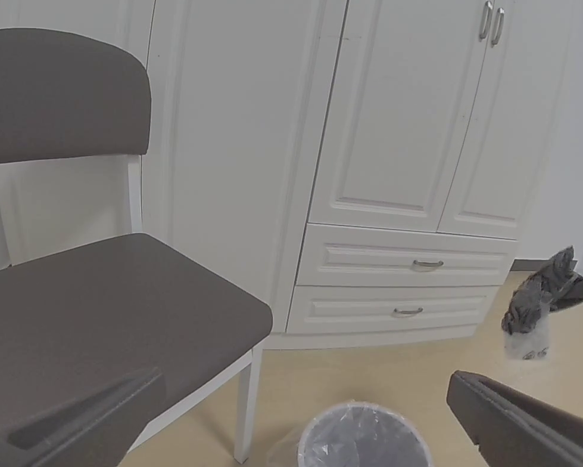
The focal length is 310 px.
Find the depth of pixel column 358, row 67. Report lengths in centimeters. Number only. 63
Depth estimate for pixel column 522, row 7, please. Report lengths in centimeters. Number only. 60
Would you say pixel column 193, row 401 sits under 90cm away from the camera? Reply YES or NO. YES
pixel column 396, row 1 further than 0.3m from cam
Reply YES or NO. YES
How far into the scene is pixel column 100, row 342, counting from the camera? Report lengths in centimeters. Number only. 32
